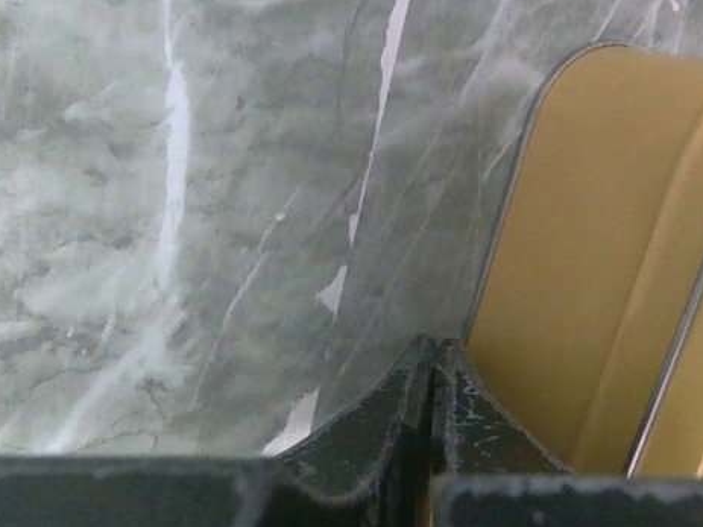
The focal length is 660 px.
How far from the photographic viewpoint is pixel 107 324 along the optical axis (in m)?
0.128

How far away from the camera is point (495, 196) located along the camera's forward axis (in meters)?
0.143

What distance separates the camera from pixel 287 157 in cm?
12.6

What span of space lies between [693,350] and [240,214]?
0.084 m

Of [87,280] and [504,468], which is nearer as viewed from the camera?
[504,468]

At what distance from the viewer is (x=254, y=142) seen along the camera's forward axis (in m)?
0.123

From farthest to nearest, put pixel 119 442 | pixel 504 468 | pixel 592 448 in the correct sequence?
pixel 119 442 → pixel 592 448 → pixel 504 468

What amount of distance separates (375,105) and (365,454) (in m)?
0.070

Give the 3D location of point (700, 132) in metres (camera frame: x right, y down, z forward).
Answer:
(0.058, -0.022, 0.101)

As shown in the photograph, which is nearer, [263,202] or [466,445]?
[466,445]

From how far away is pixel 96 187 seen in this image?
11.9cm

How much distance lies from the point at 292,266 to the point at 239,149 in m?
0.025

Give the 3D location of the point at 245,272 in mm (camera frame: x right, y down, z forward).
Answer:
(-20, 2, 132)

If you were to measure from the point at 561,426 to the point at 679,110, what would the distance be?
0.206 feet

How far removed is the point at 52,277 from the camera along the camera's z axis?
4.81 inches

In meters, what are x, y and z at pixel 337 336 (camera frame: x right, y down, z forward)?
(-0.002, 0.016, 0.144)

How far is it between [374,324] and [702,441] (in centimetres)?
7.2

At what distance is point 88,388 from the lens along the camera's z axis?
0.432 ft

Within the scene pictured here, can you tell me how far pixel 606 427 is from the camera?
0.113m

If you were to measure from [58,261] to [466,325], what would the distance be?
0.083m

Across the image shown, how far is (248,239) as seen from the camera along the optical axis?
0.426 ft

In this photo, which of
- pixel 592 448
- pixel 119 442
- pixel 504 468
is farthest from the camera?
pixel 119 442

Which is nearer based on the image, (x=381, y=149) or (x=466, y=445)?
(x=466, y=445)
